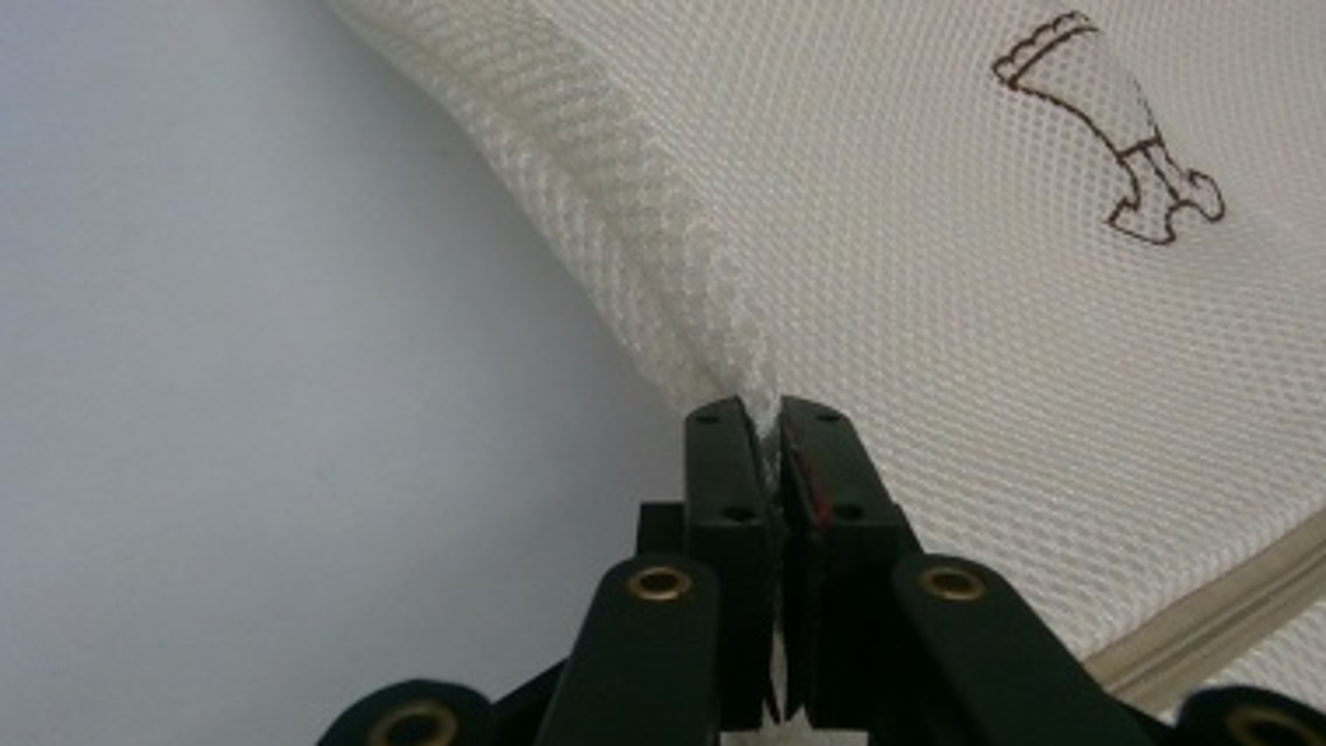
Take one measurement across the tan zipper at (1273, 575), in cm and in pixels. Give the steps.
True size: about 1.6 cm
Endpoints: (1259, 554), (1298, 612)
Size in the image = sqrt((1298 - 1259)^2 + (612 - 554)^2) = 70 px
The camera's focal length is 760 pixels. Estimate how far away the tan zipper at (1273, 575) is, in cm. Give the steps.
Depth = focal length * true size / size in the image = 760 * 1.6 / 70 = 17.4 cm
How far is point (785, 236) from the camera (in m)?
0.184
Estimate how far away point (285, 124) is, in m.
0.195
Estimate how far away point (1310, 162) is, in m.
0.245
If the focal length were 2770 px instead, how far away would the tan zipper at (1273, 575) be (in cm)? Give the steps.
Depth = focal length * true size / size in the image = 2770 * 1.6 / 70 = 63.3 cm
